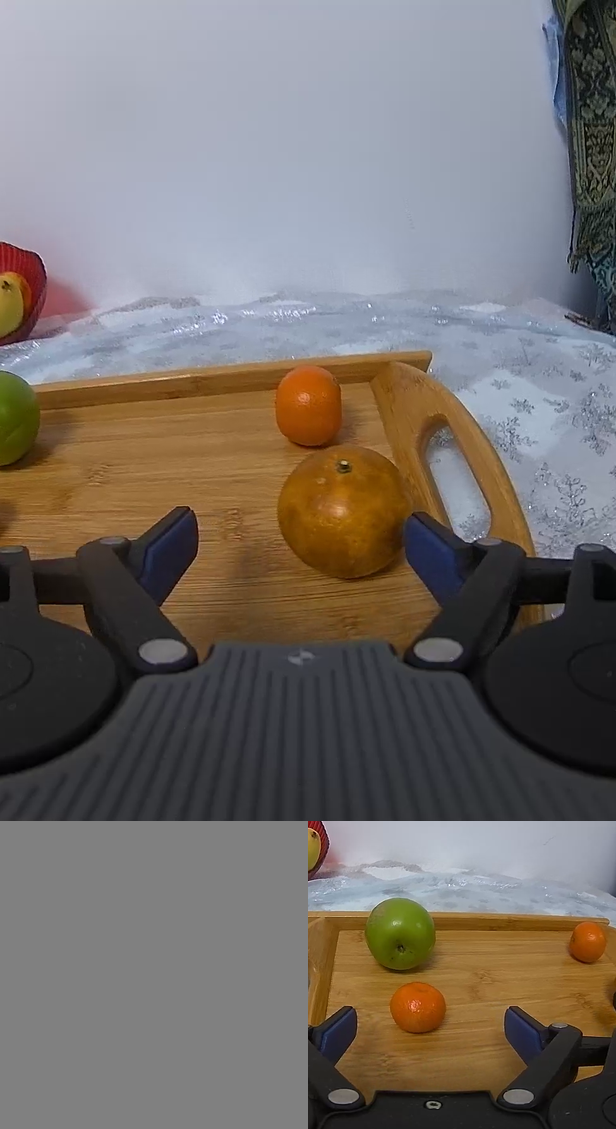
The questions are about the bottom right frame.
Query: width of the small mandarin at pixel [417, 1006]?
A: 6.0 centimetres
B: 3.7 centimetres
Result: B
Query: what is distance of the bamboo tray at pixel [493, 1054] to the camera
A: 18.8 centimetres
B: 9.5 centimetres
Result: A
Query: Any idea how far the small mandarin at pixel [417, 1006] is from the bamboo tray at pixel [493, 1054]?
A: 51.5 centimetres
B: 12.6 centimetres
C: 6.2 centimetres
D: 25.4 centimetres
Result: C
